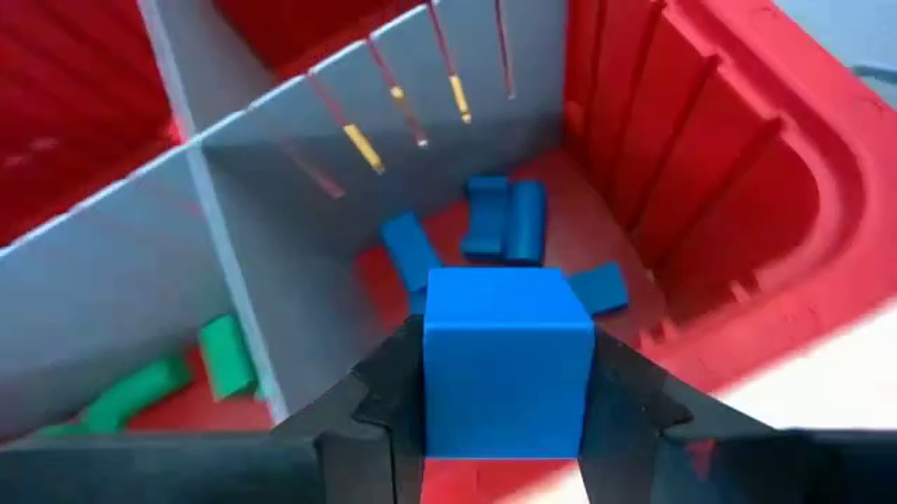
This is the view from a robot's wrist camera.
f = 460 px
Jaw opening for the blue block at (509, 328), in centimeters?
The blue block at (509, 328) is roughly 2.9 centimeters across.

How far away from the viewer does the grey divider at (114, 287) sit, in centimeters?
Measured from the camera, the grey divider at (114, 287) is 27.5 centimeters away.

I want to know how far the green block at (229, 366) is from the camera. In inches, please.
The depth of the green block at (229, 366) is 13.7 inches.

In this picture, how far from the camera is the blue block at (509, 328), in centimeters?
Measured from the camera, the blue block at (509, 328) is 7.9 centimeters away.

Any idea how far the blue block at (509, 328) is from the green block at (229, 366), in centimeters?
In the real scene, the blue block at (509, 328) and the green block at (229, 366) are separated by 33.2 centimeters, point to point.

